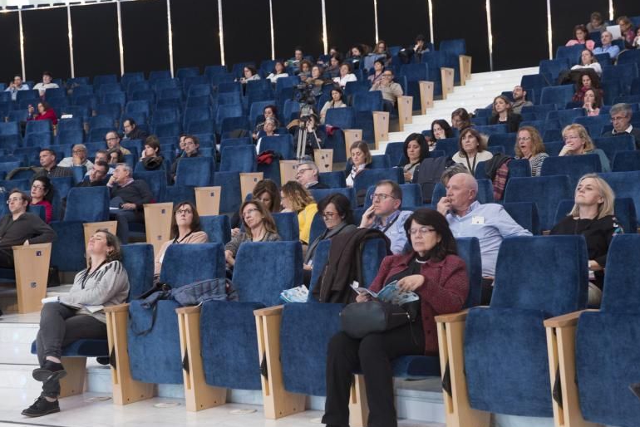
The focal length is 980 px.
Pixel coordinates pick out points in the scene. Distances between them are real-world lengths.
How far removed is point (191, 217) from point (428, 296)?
1747 mm

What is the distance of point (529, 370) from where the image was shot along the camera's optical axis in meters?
3.14

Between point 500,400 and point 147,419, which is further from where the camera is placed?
point 147,419

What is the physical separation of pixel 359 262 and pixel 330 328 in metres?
0.30

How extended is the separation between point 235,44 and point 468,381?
1082 cm

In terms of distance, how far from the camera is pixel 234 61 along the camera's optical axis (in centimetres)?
1354

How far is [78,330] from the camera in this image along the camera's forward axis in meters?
4.30

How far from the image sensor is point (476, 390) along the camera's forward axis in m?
3.26

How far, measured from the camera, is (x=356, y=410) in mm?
3581

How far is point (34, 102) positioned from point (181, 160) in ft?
17.1

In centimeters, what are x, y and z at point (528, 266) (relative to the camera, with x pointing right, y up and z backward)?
(71, -18, -334)

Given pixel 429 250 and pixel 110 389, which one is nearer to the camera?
pixel 429 250

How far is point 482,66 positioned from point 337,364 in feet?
30.0

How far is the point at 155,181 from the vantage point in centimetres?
707

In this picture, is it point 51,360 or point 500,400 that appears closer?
point 500,400

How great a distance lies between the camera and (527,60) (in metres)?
11.7

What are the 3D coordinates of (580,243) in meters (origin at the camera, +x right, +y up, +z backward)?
(0.85, -0.10, -3.21)

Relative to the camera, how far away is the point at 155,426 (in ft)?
12.6

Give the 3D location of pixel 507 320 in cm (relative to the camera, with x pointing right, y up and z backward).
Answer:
(61, -35, -317)

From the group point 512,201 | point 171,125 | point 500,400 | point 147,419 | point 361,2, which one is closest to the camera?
point 500,400

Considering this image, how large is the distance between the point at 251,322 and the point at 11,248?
2.50 metres

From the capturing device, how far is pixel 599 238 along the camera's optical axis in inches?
145

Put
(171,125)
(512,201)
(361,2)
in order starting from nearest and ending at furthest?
(512,201) < (171,125) < (361,2)
